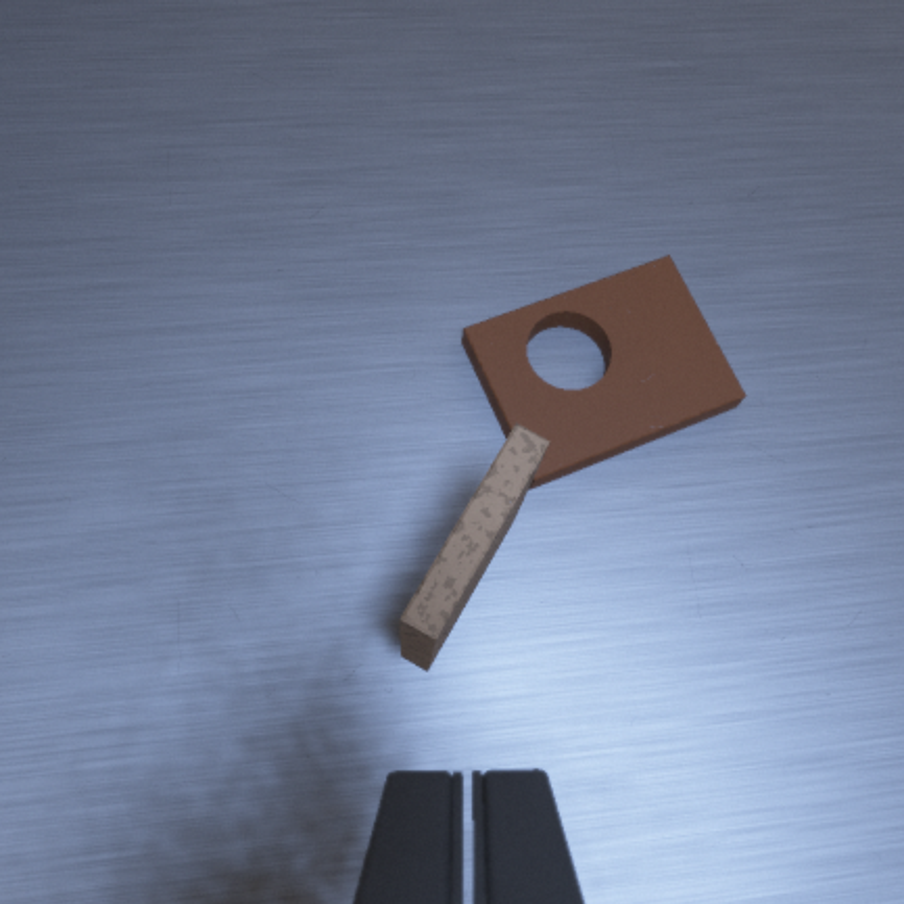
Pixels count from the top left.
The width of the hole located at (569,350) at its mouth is 0.03 m.
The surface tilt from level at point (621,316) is 0 deg.
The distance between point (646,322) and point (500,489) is 0.12 m.
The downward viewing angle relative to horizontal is 70 deg.
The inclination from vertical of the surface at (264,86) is 90 deg.
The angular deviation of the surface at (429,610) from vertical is 90 deg.
